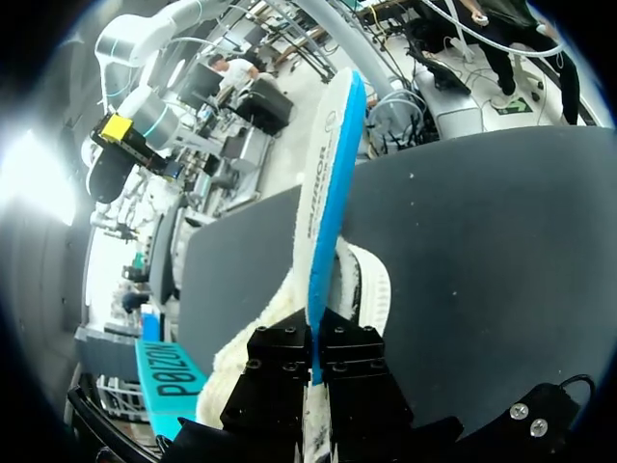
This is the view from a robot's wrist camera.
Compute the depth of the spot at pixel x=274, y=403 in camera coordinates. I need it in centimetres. 4.9 cm
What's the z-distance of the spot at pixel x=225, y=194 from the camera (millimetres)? 2208 mm
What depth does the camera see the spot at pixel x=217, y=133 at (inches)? 125.4 in
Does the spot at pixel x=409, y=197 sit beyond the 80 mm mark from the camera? Yep
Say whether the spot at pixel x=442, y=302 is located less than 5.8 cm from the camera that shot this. Nope
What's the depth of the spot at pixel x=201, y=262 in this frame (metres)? 0.456 m
